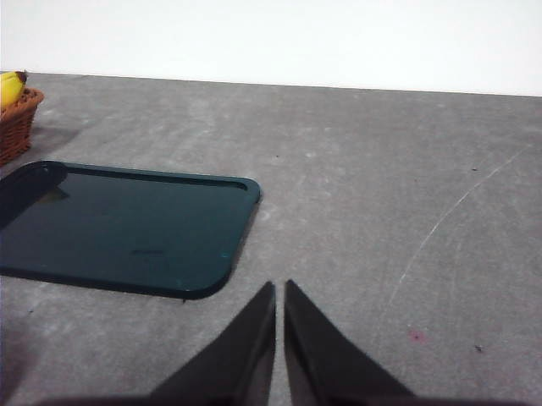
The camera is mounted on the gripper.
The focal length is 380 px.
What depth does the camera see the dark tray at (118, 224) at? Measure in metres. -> 0.344
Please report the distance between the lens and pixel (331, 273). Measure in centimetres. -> 29.7
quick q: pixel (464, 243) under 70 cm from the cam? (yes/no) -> yes
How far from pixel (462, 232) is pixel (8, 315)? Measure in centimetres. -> 36.2
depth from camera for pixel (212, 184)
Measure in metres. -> 0.401
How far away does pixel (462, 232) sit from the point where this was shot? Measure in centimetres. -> 34.2
